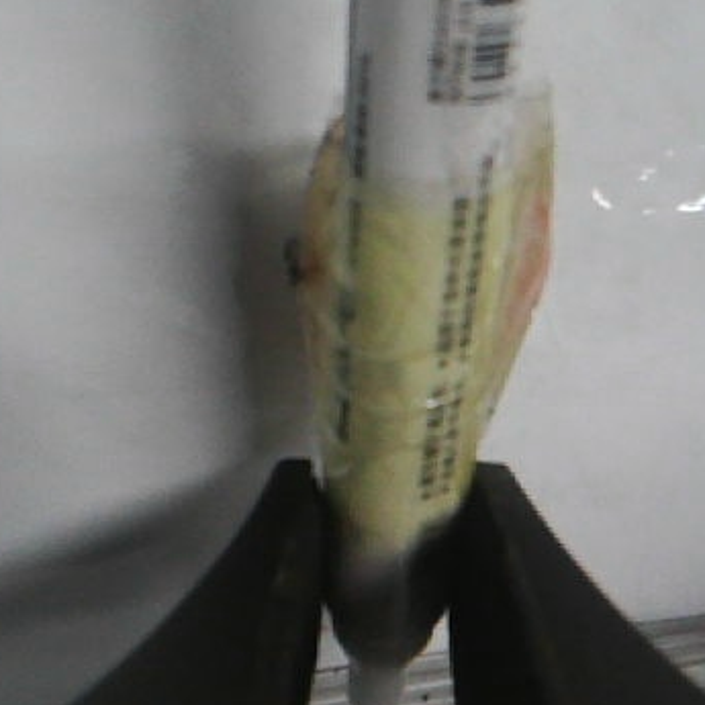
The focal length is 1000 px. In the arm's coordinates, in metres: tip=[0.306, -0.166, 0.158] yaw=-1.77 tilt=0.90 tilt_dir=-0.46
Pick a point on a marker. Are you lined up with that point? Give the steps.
Marker: at (436, 209)
Spot straight below the gripper: (391, 538)
Gap right in the picture ≈ -0.011 m (measured in the arm's xy plane; from this camera angle, the point appears right of the landing spot)
Gap up in the picture ≈ 0.019 m
Picture right, in the arm's axes = (cos(yaw), sin(yaw)) = (cos(-1.77), sin(-1.77)) = (-0.198, -0.980)
Picture up, in the arm's axes = (-sin(yaw), cos(yaw)) = (0.980, -0.198)
Move = gap right × picture right + gap up × picture up = -0.011 × (-0.198, -0.980) + 0.019 × (0.980, -0.198) = (0.021, 0.007) m
Goal = tip + move = (0.306, -0.166) + (0.021, 0.007) = (0.327, -0.159) m
Distance to move = √(0.021² + 0.007²) = 0.022 m
Lined up (within 0.02 m)? 0.022 ≥ 0.02, so no
